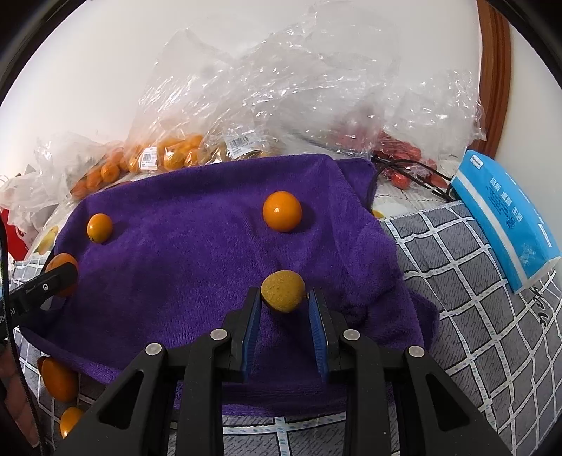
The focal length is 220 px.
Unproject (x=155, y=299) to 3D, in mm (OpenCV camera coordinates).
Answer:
(-100, 47, 140)

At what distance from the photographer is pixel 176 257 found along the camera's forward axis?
168mm

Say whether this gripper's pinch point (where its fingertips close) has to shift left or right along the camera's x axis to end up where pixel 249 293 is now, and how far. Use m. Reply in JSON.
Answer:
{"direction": "left", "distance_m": 0.020}

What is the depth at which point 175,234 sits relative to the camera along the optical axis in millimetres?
187

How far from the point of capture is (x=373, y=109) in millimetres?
193

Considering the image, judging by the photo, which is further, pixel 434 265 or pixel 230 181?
pixel 230 181

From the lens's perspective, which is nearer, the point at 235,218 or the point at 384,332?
the point at 384,332

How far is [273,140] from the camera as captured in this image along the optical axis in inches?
9.64

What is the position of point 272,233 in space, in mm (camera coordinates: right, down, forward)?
(-11, -5, 179)

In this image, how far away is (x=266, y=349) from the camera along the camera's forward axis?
117 millimetres

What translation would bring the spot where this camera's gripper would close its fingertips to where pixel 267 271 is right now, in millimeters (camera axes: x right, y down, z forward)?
(-14, -13, 24)

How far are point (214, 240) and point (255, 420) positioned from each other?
142mm

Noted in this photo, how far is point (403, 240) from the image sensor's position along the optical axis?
0.174m

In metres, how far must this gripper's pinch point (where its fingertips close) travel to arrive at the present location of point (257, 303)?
0.030

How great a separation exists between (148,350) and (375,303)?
11.8 centimetres

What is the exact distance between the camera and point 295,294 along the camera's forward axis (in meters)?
0.113

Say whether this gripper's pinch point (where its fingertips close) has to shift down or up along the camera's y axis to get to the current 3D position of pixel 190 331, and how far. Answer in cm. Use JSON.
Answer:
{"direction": "down", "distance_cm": 2.5}

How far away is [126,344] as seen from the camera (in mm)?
112

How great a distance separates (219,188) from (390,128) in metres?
0.256

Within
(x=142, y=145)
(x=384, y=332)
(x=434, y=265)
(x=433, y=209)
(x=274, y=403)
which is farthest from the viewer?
(x=142, y=145)

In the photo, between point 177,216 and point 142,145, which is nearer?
point 177,216

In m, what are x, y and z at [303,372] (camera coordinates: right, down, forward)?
(0.010, 0.076, 0.106)

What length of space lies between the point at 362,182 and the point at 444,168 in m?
0.173

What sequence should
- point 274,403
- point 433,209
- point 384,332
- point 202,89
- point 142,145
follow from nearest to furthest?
point 274,403, point 384,332, point 433,209, point 202,89, point 142,145

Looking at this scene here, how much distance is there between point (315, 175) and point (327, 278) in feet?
0.356

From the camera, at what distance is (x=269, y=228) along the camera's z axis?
182 millimetres

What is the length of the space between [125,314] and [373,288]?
0.593 ft
